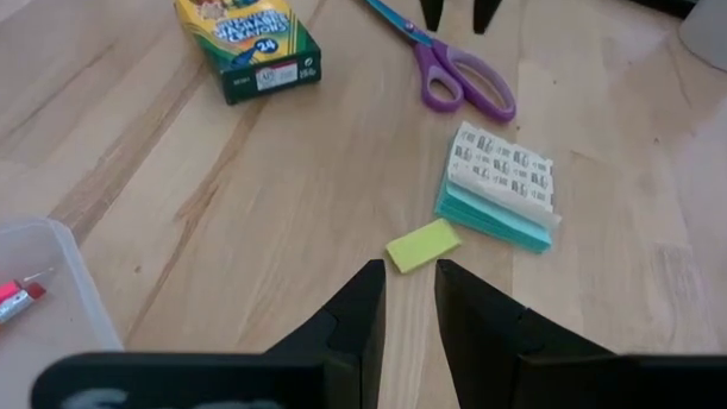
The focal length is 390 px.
What's the camera depth reading for the spot at (136, 201)?
21.5 centimeters
How much distance separates the camera from the spot at (151, 36)?
28.6 centimeters
Need depth of the spot at (188, 80) from the camera.
27.0 centimeters
The spot at (655, 39) closer than the spot at (196, 143)? Write 1 for yes and 0 for no.
0
What's the camera's distance to the spot at (314, 138)?
26.3 centimeters
